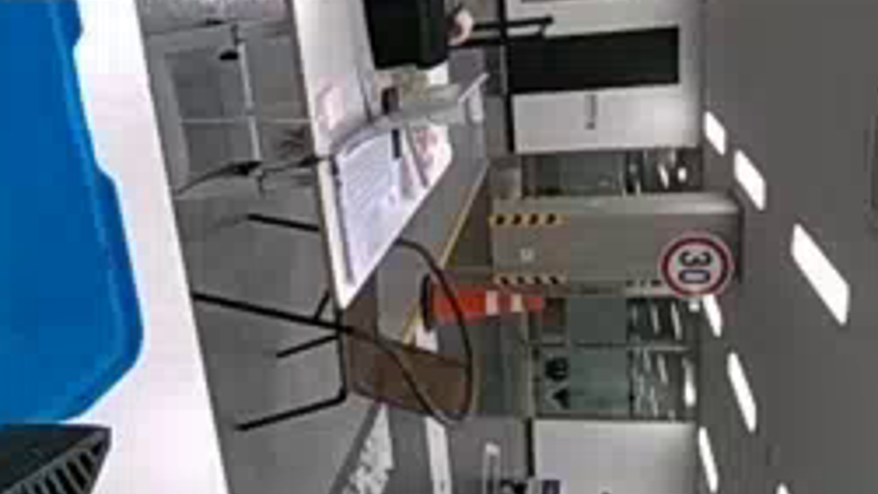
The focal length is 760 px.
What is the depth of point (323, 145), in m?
1.22
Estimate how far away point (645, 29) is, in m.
9.07
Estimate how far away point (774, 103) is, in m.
6.17
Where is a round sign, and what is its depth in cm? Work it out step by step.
Location: (694, 257)
Edges: (662, 266), (732, 266)
Size in the image = 732 - 662 = 70 px
Physical size: about 44.4 cm
Distance from the camera = focal length * physical size / size in the image = 760 * 44.4 / 70 = 482.1 cm
